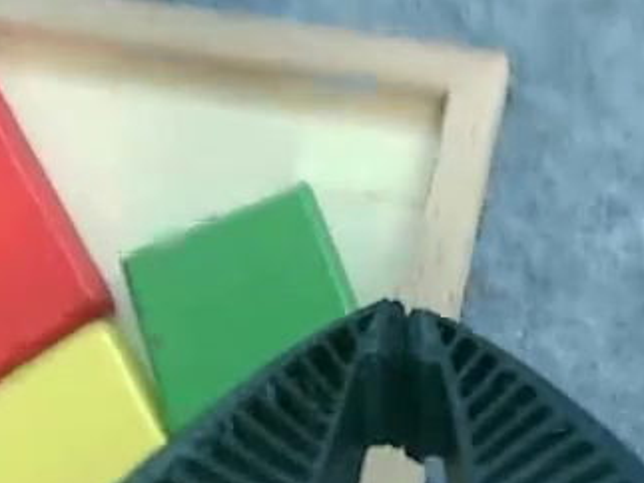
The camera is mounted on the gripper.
**Question:** distance from camera to the spot at column 242, row 240?
[1] 10 in [2] 6 in
**Answer:** 2

**Question:** closer to camera: the spot at column 238, row 368 or the spot at column 565, row 438?
[1] the spot at column 565, row 438 [2] the spot at column 238, row 368
**Answer:** 1

**Question:** what's the real distance the spot at column 565, row 438 to the spot at column 84, row 106
[1] 5 in [2] 3 in
**Answer:** 1

